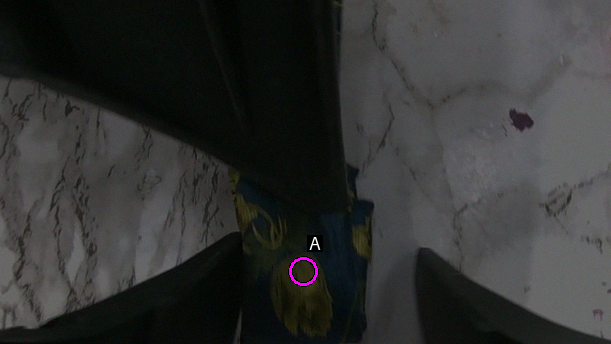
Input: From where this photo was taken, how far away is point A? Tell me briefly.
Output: The z-distance from the camera to point A is 4.8 inches.
